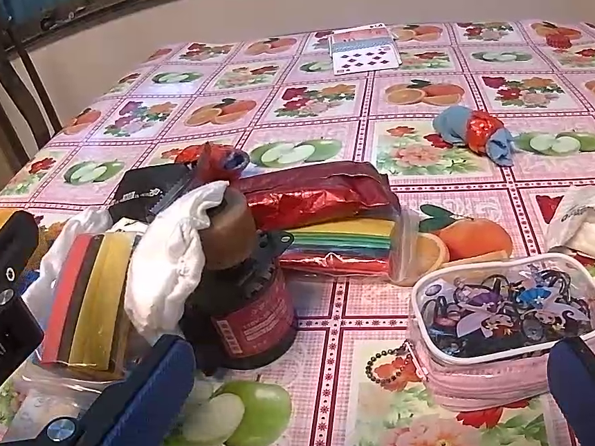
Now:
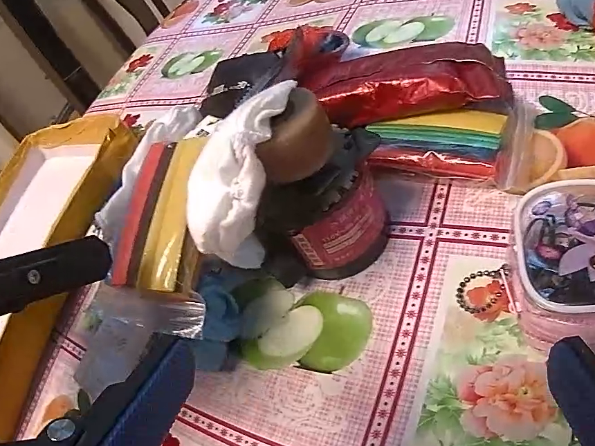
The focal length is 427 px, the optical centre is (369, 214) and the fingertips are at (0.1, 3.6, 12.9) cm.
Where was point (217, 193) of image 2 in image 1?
[165, 270]
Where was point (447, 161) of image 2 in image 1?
[345, 261]
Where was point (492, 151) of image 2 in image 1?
[385, 250]
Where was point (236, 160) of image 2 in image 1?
[184, 240]
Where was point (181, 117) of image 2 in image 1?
[95, 218]
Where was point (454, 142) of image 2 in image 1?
[350, 245]
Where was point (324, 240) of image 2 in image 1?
[244, 327]
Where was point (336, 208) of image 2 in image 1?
[257, 296]
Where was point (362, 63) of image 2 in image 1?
[262, 179]
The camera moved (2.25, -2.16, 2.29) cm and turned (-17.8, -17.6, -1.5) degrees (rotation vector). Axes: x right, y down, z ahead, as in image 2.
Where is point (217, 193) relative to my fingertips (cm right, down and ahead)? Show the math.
Same point in image 1: (165, 270)
Lens distortion: too large to triangulate
Depth by eye ≈ 13.6 cm
Right of the camera ≈ -5.1 cm
Down from the camera ≈ -0.7 cm
Offset = (right, down, depth) − fingertips = (-5.1, -0.7, 13.6) − (0.1, 3.6, 12.9) = (-5.2, -4.3, 0.7) cm
Would closing now pinch that exact spot? no
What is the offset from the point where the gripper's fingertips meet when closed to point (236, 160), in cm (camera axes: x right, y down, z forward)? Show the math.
Same point in image 1: (184, 240)
Lens distortion: too large to triangulate
Depth by eye ≈ 13.5 cm
Right of the camera ≈ -4.4 cm
Down from the camera ≈ -1.8 cm
Offset = (right, down, depth) − fingertips = (-4.4, -1.8, 13.5) − (0.1, 3.6, 12.9) = (-4.5, -5.4, 0.6) cm
Would closing now pinch that exact spot? no
